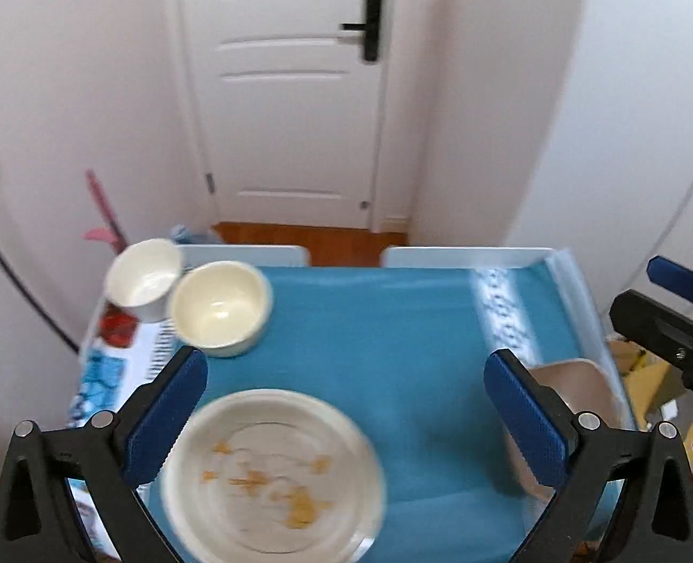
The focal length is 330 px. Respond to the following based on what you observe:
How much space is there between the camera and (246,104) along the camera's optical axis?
1.088 meters

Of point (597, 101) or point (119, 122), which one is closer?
point (597, 101)

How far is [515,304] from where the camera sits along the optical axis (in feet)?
1.430

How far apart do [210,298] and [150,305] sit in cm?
8.0

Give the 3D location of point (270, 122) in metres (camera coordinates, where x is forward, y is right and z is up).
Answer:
(1.154, -0.297, 0.617)

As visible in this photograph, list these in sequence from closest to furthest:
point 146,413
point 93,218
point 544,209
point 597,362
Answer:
point 146,413 < point 597,362 < point 544,209 < point 93,218

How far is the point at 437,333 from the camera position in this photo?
418mm

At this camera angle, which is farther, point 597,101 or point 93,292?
point 93,292

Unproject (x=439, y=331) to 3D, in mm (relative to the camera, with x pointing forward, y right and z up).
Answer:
(418, 122, -67)

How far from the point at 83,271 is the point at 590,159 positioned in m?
1.188

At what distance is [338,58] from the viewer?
0.969m

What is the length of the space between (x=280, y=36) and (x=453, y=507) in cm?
130.0

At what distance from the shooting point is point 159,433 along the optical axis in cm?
7.7

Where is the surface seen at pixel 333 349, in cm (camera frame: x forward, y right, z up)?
(40.7, -1.6, -8.5)

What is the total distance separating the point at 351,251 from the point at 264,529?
1371mm

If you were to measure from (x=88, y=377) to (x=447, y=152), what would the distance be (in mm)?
1079

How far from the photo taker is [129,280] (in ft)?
1.274

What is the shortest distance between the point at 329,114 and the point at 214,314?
1.008m

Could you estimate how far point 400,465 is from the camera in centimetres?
32.0

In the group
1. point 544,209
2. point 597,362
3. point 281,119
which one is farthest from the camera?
point 281,119

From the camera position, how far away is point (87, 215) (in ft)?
2.212

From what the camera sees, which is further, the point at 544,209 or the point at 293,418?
the point at 544,209

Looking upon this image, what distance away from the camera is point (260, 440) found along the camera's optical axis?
0.298 m
